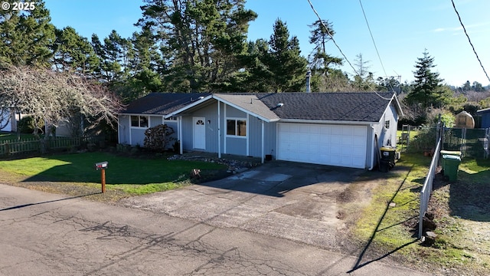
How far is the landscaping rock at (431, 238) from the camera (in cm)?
635.5
